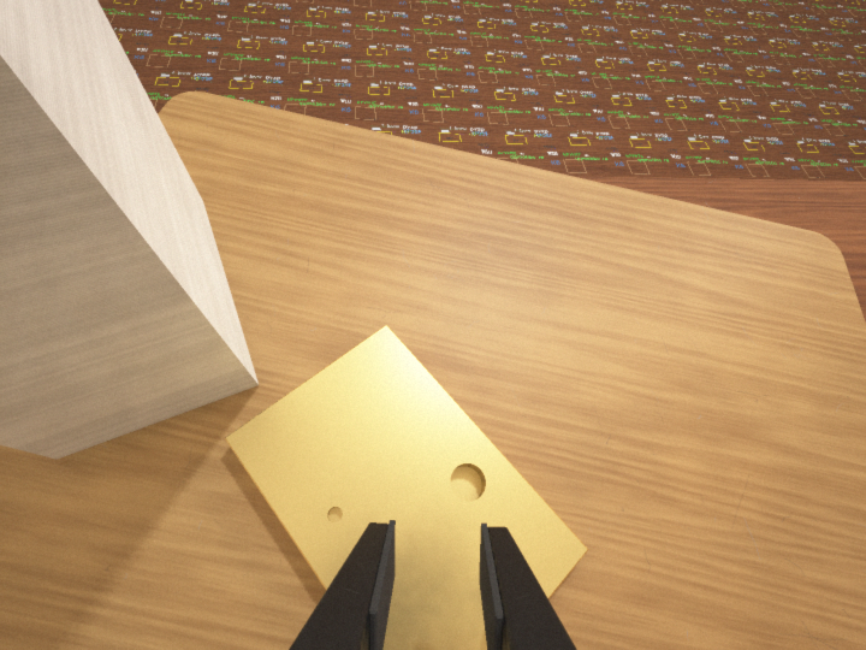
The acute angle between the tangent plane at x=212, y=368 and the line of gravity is 0 deg.
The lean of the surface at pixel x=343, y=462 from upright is 90 deg.
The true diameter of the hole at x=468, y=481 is 0.5 inches.
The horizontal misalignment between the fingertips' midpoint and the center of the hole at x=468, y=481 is 1.0 inches.
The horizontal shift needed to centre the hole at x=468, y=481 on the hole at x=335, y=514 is 1.9 inches.
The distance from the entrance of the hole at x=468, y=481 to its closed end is 0.3 inches.
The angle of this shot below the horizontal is 62 deg.
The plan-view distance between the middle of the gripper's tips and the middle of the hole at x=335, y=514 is 1.3 inches.
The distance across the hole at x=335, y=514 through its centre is 0.2 inches.
